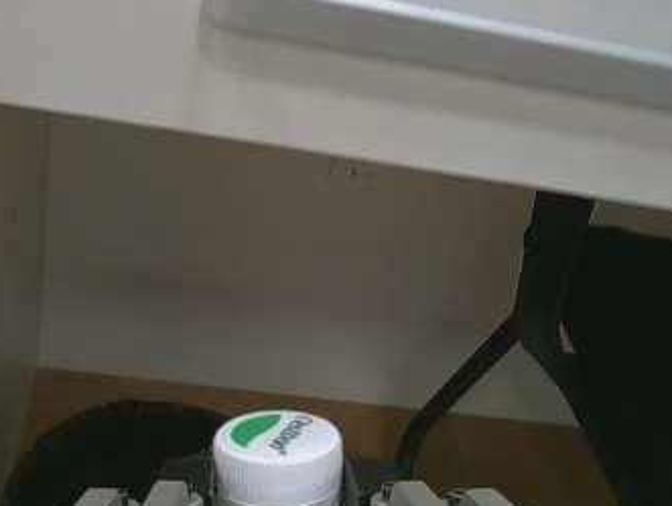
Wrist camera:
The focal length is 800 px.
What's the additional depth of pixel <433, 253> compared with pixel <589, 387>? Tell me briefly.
14.1 inches.
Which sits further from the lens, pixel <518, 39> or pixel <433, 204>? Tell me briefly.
Farther: pixel <433, 204>
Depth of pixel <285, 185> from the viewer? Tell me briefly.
Approximately 34.0 inches.
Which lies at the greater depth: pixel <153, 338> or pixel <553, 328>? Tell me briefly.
It would be pixel <153, 338>.
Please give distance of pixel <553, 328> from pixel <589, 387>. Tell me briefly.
They're about 2.0 inches apart.
